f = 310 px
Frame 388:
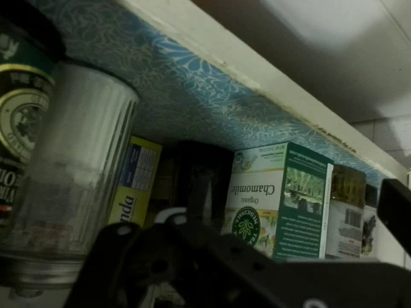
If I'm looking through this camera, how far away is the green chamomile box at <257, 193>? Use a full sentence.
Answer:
The photo places the green chamomile box at <257, 193> at a depth of 29.5 centimeters.
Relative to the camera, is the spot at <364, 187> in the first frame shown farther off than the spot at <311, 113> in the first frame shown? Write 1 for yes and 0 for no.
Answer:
1
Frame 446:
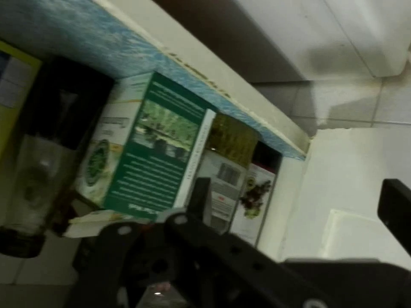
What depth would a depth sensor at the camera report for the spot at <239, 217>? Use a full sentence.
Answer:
The estimated depth of the spot at <239, 217> from the camera is 35.0 centimeters.
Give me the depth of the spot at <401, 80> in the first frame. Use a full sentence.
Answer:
The scene depth at the spot at <401, 80> in the first frame is 31.7 centimeters.
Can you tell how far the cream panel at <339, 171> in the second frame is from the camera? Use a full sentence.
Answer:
The cream panel at <339, 171> in the second frame is at a depth of 28.1 centimeters.
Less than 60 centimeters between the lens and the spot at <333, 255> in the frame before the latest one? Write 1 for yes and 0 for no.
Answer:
1
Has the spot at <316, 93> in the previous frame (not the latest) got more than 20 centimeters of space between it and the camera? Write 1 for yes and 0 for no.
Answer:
1
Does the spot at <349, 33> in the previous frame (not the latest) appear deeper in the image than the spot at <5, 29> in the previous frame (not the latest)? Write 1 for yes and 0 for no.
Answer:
1
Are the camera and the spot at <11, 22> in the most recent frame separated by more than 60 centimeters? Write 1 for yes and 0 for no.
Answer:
0
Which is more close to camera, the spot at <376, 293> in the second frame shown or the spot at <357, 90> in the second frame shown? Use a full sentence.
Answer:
The spot at <376, 293> in the second frame shown and the spot at <357, 90> in the second frame shown differ in depth, and the closer of them is the spot at <376, 293> in the second frame shown.
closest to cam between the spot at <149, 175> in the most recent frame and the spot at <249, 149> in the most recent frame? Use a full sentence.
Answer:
Comparing how far the spot at <149, 175> in the most recent frame and the spot at <249, 149> in the most recent frame are from the camera, the nearer is the spot at <149, 175> in the most recent frame.
